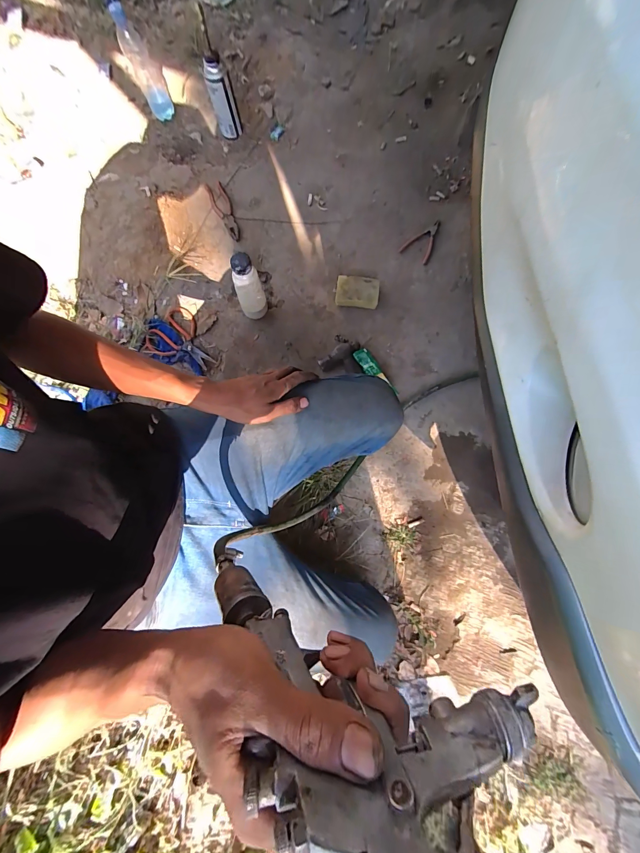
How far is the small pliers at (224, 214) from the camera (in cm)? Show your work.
Edge pixels: (212, 184), (239, 241)
True size parallel to the image plane ≈ 17.2 cm
Size in the image = √((239 − 212)² + (241 − 184)²) = 63 px
Focal length ≈ 330 px
Depth = focal length × true size / size in the image = 330 × 17.2 / 63 = 90.1 cm
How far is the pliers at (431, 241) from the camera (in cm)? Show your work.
Edge pixels: (399, 252), (440, 221)
True size parallel to the image plane ≈ 13.5 cm
Size in the image = √((440 − 399)² + (252 − 221)²) = 51 px
Depth = focal length × true size / size in the image = 330 × 13.5 / 51 = 87.4 cm
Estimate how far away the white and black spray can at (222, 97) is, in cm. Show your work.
Edge pixels: (209, 55), (234, 140)
True size parallel to the image plane ≈ 24.1 cm
Size in the image = √((234 − 209)² + (140 − 55)²) = 89 px
Depth = focal length × true size / size in the image = 330 × 24.1 / 89 = 89.4 cm
